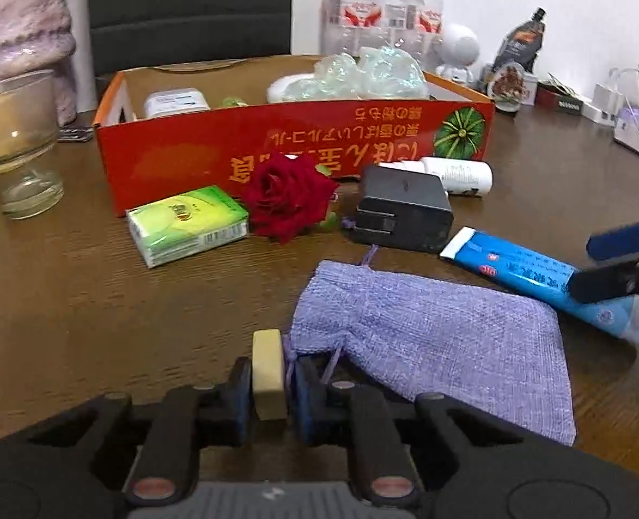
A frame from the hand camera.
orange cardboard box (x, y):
(190, 160)
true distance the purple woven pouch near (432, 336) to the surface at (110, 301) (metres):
0.165
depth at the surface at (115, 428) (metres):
0.075
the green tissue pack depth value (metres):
0.225
